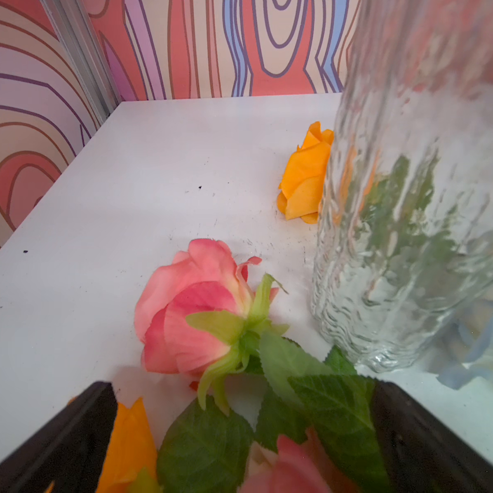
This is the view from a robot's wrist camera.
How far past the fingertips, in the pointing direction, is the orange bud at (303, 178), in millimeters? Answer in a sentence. The orange bud at (303, 178) lies ahead of the gripper tips, along the gripper axis, by 153 millimeters.
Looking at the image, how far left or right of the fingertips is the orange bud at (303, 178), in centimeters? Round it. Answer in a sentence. The lateral move that lines the hand up with the orange bud at (303, 178) is 5 centimeters right.
